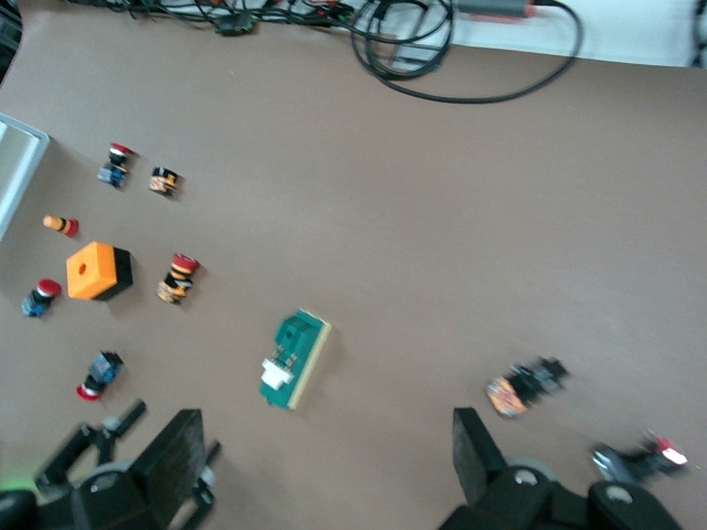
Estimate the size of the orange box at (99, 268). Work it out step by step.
Actual span ≈ 9.9 cm
Endpoints: (99, 243), (99, 299)
Span in the image = 299 - 243 = 56 px
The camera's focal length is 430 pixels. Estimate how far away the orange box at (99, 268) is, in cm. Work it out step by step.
Distance from the camera = focal length * actual span / span in the image = 430 * 9.9 / 56 = 76.0 cm
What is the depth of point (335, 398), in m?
0.534
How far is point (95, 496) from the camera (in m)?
0.098
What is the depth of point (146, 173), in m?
0.797
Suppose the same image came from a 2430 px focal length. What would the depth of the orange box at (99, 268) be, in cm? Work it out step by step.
Distance from the camera = focal length * actual span / span in the image = 2430 * 9.9 / 56 = 429.6 cm
